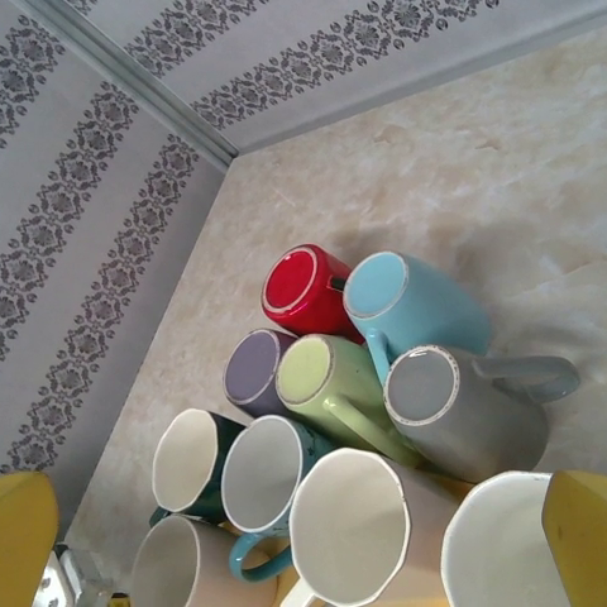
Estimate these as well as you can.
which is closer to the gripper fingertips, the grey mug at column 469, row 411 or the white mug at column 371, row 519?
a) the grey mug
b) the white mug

a

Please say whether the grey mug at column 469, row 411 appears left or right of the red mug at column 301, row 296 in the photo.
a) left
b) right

b

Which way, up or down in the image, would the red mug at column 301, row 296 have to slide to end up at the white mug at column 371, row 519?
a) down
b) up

a

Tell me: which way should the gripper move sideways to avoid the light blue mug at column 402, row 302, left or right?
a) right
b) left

b

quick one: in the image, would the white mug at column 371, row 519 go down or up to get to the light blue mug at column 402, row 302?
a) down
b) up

b

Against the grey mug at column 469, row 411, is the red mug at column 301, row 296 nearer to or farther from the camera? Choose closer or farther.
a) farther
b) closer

a

